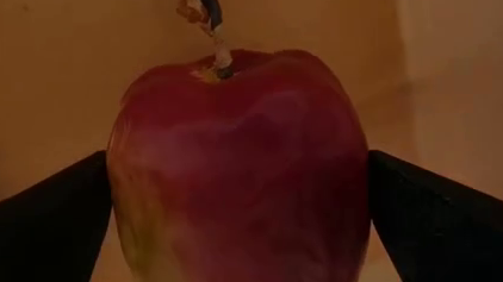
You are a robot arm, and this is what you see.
1. From the fingertips, how would one move along the gripper's axes to arrive at the red apple? Use a full sentence.
I can touch the red apple with my fingertips by moving 0.4 cm left, 1.8 cm up and 2.3 cm back.
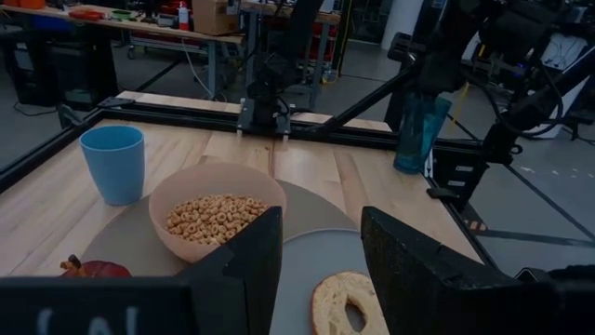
2. From the fingertips, how would one move along the gripper's axes to arrive at the bagel? Use a full sentence.
I can touch the bagel with my fingertips by moving 4.5 cm right, 19.8 cm down and 19.3 cm forward.
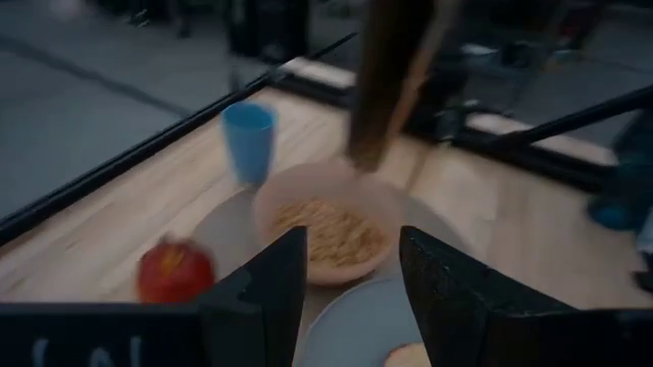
3. From the fingertips, how would one move along the gripper's axes to arrive at the plate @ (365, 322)? Use a full sentence.
I can touch the plate with my fingertips by moving 2.9 cm right, 20.2 cm down and 18.6 cm forward.
